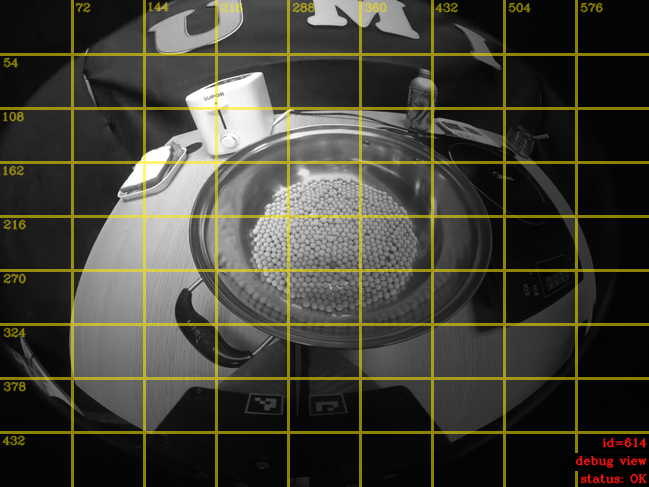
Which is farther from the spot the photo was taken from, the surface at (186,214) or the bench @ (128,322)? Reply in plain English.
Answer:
That would be the surface at (186,214).
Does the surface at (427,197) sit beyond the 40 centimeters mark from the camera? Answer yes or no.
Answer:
No
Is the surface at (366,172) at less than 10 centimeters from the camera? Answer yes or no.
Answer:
No
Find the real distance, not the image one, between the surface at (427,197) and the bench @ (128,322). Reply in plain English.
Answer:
Best guess: 37.7 centimeters.
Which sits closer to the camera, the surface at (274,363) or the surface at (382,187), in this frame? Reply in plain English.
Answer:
I'd say the surface at (274,363).
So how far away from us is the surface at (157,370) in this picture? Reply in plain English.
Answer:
Depth: 13.2 centimeters.
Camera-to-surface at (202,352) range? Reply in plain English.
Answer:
10.6 centimeters or so.
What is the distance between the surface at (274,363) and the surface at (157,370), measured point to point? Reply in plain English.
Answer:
The distance is about 16.2 centimeters.
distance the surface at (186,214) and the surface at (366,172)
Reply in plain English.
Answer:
About 24.9 centimeters apart.
